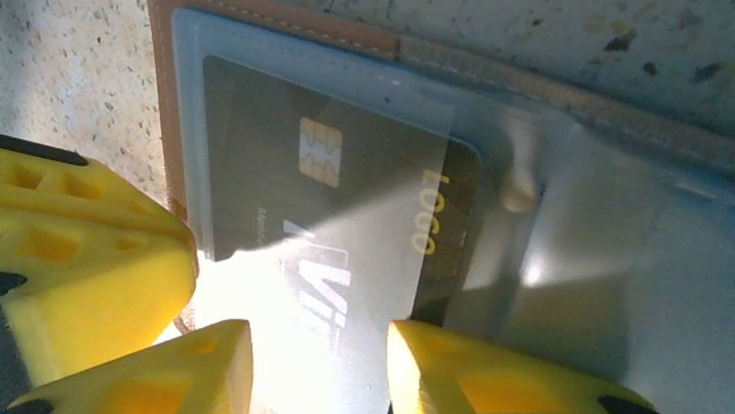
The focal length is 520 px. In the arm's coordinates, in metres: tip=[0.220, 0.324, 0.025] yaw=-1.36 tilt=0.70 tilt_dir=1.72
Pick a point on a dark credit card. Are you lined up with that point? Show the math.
Dark credit card: pixel (325, 200)
Where the gripper would land if lowered vertically: (353, 317)
Offset right in the picture ≈ -0.005 m
Offset up in the picture ≈ 0.024 m
Picture right, in the arm's axes = (cos(yaw), sin(yaw)) = (cos(-1.36), sin(-1.36)) = (0.209, -0.978)
Picture up, in the arm's axes = (-sin(yaw), cos(yaw)) = (0.978, 0.209)
Move = offset right * picture right + offset up * picture up = -0.005 * (0.209, -0.978) + 0.024 * (0.978, 0.209) = (0.022, 0.010) m
New position = tip + move = (0.220, 0.324) + (0.022, 0.010) = (0.242, 0.334) m
Distance to move = sqrt(0.022^2 + 0.010^2) = 0.024 m
Lined up (within 0.02 m)? 0.024 >= 0.02, so no
